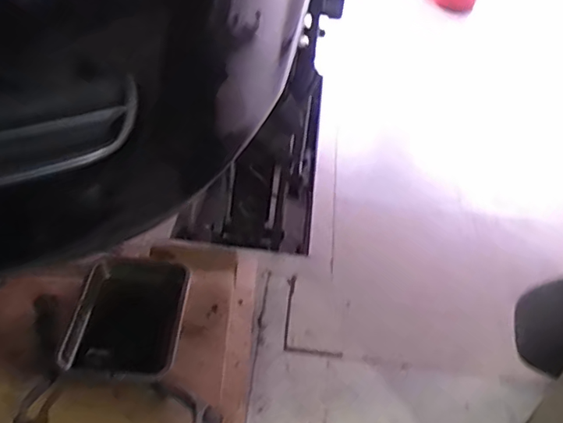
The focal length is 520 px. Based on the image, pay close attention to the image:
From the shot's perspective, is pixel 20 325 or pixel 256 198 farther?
pixel 256 198

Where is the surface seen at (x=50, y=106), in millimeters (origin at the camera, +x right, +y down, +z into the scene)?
(-205, -93, 465)

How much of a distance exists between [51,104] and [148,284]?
1.410 metres

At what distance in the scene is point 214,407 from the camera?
1507mm

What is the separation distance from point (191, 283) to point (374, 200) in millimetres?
867

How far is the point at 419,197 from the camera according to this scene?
2.265 meters

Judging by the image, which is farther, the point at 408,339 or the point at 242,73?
the point at 408,339

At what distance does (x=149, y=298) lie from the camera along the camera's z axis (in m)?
1.755

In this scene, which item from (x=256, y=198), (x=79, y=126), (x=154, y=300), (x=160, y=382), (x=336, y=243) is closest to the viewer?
(x=79, y=126)

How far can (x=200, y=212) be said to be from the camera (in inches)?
91.04

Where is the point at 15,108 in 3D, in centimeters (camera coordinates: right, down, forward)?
(-22.6, -8.7, 44.5)

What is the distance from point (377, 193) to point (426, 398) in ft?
2.971

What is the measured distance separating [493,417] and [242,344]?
0.807m

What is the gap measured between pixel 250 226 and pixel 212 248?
0.378 meters

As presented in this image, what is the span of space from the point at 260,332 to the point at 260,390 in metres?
0.202

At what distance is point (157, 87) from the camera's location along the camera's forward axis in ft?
1.706

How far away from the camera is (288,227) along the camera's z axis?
245.1 cm

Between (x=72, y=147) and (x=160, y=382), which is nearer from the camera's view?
(x=72, y=147)

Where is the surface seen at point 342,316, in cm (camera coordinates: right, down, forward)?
(21.7, 37.1, 185.8)

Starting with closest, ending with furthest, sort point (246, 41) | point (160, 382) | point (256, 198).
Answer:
point (246, 41), point (160, 382), point (256, 198)

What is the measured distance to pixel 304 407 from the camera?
1.597 meters

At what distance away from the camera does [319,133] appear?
268.7 centimetres

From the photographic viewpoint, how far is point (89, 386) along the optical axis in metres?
1.564
